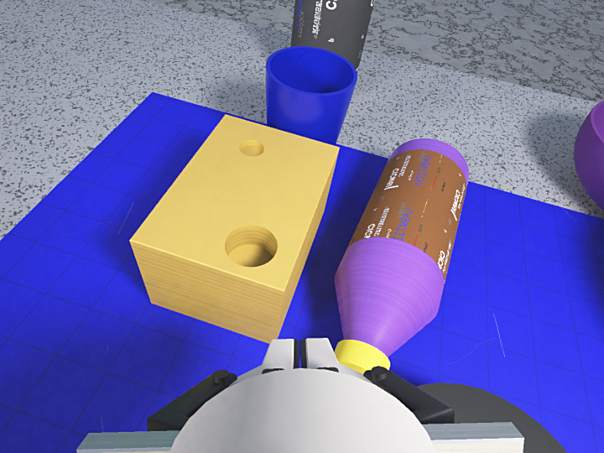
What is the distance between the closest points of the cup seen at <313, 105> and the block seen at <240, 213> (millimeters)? 6
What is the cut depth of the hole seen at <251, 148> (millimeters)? 5
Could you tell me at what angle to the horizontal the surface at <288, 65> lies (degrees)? 87
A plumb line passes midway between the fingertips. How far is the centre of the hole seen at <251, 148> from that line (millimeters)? 156
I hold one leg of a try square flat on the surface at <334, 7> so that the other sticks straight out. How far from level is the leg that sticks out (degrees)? 0
